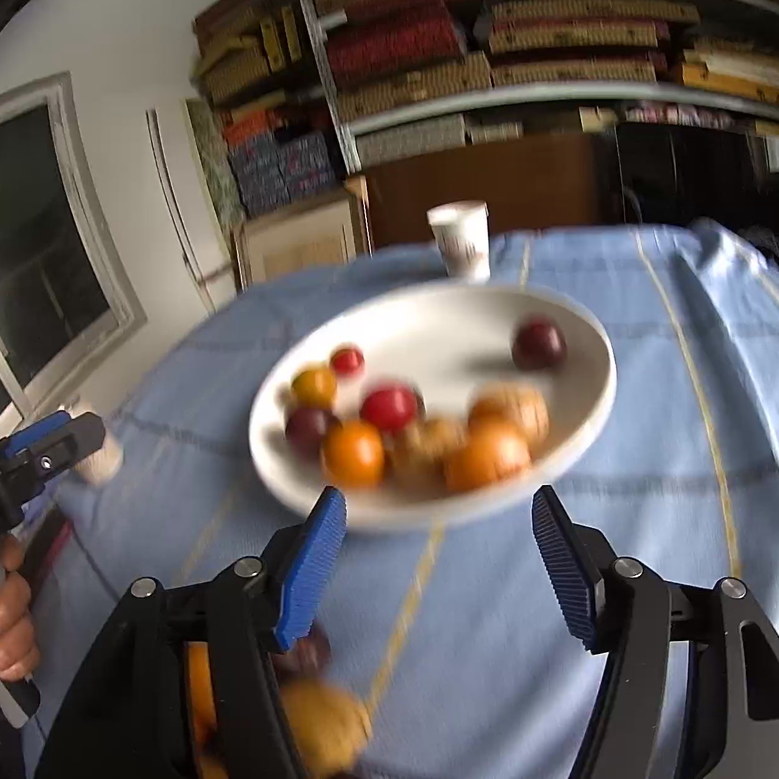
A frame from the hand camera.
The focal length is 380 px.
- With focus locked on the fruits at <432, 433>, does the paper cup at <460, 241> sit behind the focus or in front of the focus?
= behind the focus
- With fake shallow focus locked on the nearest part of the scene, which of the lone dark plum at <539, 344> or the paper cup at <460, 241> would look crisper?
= the lone dark plum
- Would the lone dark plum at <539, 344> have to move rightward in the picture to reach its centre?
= no
